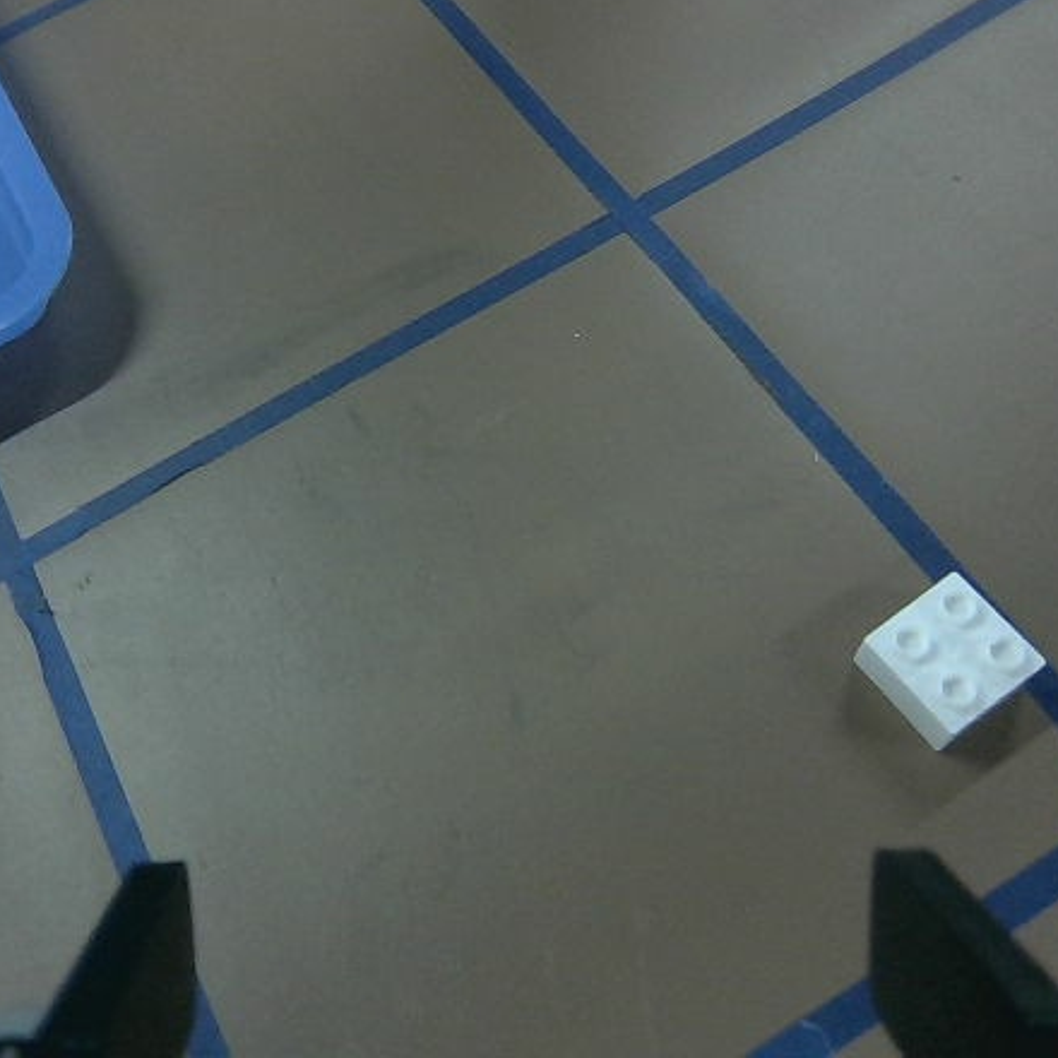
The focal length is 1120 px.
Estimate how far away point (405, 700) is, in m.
0.32
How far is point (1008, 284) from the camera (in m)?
0.35
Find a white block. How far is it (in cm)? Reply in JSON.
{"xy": [948, 660], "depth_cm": 28.6}
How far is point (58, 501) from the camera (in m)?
0.37
